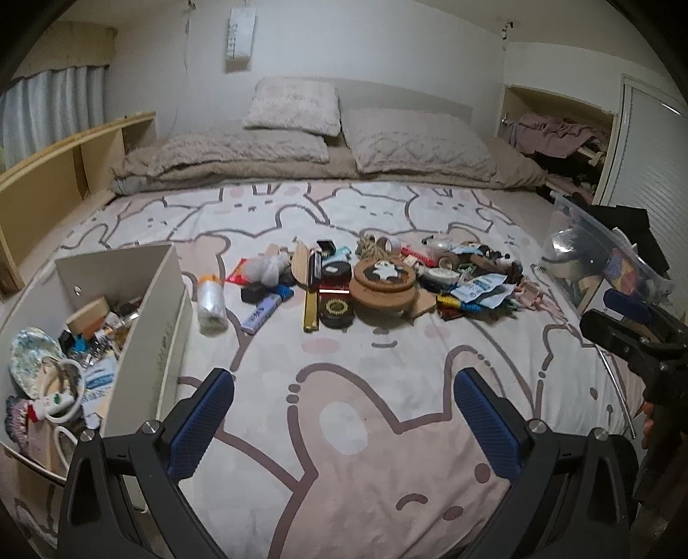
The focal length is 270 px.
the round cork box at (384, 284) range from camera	0.372 meters
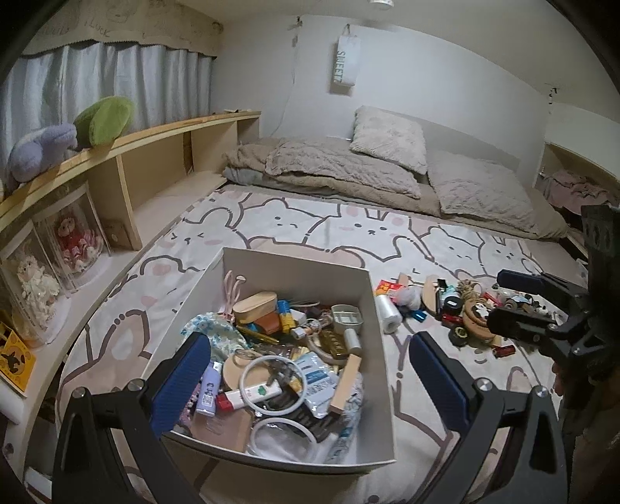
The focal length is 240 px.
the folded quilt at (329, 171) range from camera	0.910 meters
